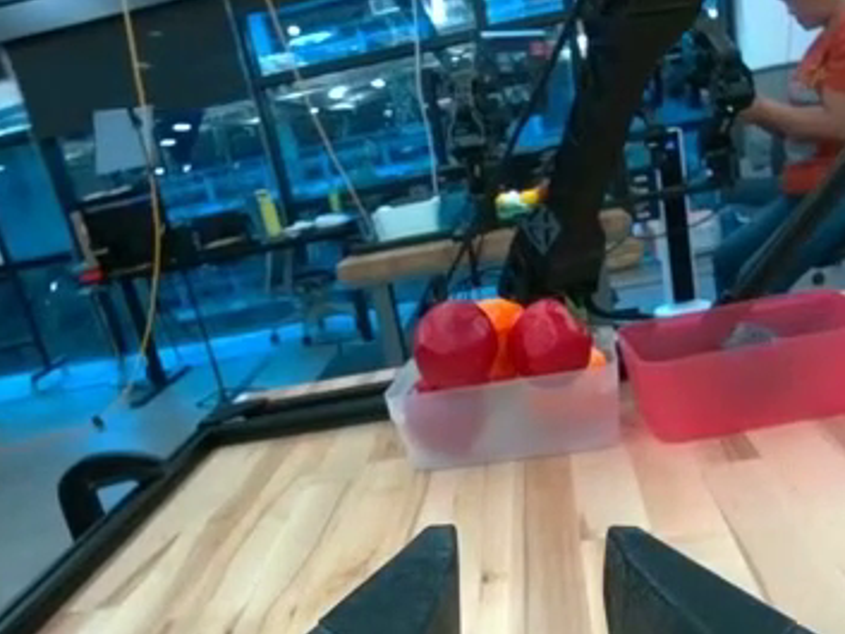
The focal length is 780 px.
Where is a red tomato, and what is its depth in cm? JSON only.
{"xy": [456, 331], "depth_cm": 58.0}
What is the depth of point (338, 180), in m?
3.68
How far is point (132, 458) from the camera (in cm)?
68.8
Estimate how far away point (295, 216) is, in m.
3.72
